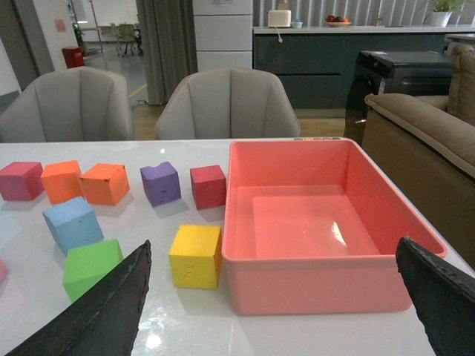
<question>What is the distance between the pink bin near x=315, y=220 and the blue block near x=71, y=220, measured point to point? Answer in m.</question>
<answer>0.401 meters</answer>
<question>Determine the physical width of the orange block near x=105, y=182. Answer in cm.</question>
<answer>8.3 centimeters</answer>
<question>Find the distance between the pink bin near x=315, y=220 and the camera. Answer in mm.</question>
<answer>533 millimeters</answer>
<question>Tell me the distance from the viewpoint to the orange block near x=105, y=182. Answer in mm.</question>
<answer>556 millimeters</answer>
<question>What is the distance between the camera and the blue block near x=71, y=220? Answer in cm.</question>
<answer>44.1 centimeters</answer>
